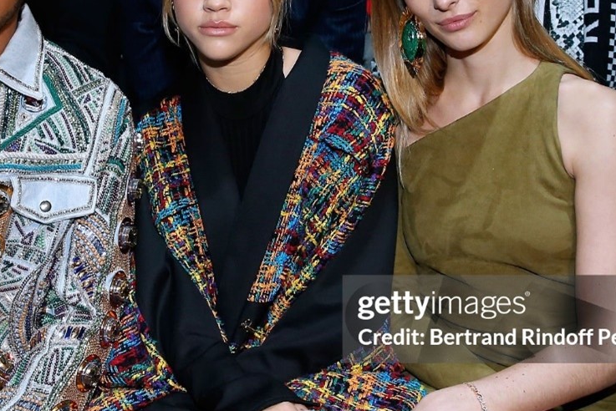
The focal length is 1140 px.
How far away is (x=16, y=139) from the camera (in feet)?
8.23

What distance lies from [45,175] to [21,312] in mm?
306

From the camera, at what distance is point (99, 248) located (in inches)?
98.3

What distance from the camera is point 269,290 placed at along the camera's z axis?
2.59 metres

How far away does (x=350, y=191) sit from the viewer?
8.69 feet

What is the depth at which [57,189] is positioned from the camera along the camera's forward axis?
2.48m

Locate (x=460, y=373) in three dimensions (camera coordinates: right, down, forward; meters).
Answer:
(0.34, 0.37, 2.57)

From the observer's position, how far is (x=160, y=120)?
8.96 ft

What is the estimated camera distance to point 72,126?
255 cm

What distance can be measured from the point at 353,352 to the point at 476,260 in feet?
1.15

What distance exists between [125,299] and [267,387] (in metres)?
0.38

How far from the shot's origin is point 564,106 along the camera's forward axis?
2523mm

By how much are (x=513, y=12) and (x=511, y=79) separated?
166 mm

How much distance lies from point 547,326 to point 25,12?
4.60 ft

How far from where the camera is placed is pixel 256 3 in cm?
270

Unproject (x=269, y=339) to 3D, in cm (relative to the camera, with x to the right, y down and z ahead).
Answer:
(-9, 30, 260)

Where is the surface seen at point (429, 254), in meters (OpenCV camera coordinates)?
(0.28, 0.11, 2.66)

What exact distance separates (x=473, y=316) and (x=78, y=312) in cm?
88
